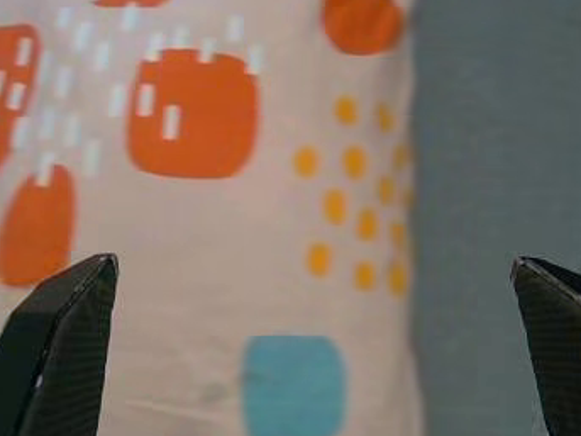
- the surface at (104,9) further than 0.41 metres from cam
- No
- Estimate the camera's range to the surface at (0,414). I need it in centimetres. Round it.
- About 7 centimetres
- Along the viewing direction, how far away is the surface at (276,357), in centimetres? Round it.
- About 27 centimetres
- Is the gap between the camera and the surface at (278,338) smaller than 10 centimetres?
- No
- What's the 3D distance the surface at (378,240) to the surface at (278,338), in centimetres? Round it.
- About 7 centimetres
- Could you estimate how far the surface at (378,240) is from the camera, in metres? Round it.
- About 0.31 metres
